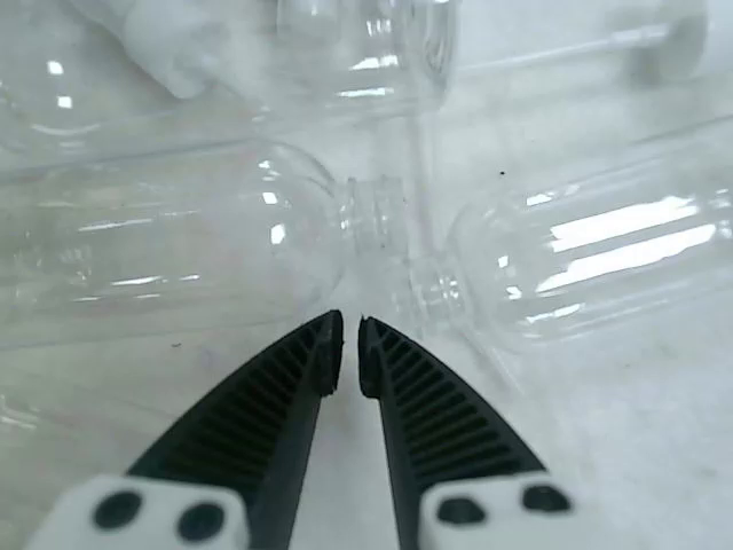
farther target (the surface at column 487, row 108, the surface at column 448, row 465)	The surface at column 487, row 108.
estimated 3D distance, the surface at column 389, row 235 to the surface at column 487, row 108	4.4 centimetres.
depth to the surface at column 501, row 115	14.1 centimetres.
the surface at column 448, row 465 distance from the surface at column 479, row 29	11.4 centimetres.
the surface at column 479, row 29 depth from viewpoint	14.1 centimetres.
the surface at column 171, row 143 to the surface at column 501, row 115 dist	9.1 centimetres.
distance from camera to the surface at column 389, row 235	14.1 centimetres.
